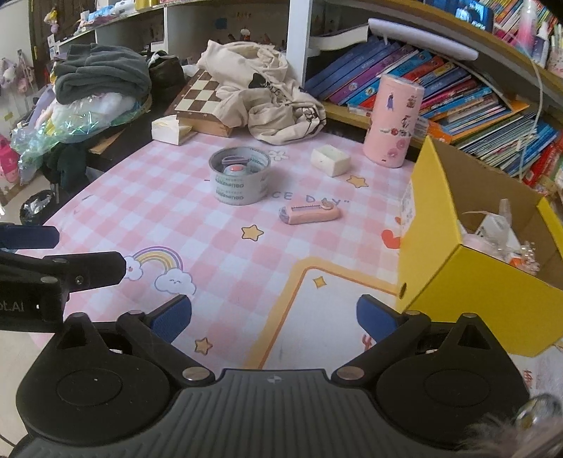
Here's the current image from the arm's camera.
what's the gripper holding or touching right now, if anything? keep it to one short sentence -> it doesn't look like the gripper is holding anything.
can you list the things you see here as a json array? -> ["yellow cardboard box", "pink cylinder", "roll of tape", "small white block", "small pink oblong object", "beige cloth", "checkered board", "dark folded cloth", "plastic bag", "row of books", "pink table with stars and a rainbow", "black gripper"]
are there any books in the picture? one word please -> yes
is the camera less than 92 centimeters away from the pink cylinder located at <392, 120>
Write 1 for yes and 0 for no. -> 1
